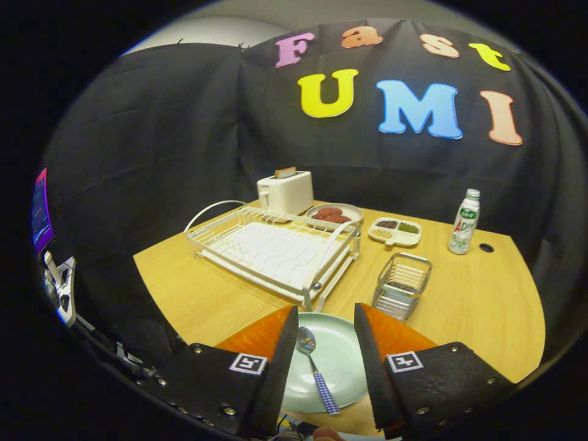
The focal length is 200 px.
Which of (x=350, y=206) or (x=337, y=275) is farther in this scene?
(x=350, y=206)

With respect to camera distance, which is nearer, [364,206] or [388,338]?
[388,338]

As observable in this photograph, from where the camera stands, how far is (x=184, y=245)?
58.4cm

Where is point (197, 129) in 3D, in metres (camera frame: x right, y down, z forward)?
(-0.528, -0.540, 0.862)

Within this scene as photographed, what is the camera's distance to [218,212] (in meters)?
1.12

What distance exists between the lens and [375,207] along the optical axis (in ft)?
2.67

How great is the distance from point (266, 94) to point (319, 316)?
1.15 m

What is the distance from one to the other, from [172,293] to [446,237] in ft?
2.48

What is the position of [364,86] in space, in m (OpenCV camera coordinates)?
(0.257, -0.650, 0.618)

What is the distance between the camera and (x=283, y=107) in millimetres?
861

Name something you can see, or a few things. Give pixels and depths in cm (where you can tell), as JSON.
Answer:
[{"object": "pale green plate", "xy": [338, 355], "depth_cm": 21.2}, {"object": "small wire basket", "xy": [401, 285]}, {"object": "compartment tray", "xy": [394, 231], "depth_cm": 52.7}, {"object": "white wire dish rack", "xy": [277, 251]}, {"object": "wooden worktop", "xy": [482, 306], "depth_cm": 21.0}, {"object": "upright bottle", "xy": [465, 222], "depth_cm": 35.6}]

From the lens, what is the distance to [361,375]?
6.78 inches

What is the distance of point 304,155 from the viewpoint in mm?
907

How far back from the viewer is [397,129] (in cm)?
63.1

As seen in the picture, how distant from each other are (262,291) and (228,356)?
32.5 centimetres

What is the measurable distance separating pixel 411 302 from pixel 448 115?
2.513ft

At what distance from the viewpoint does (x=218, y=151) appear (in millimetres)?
1005
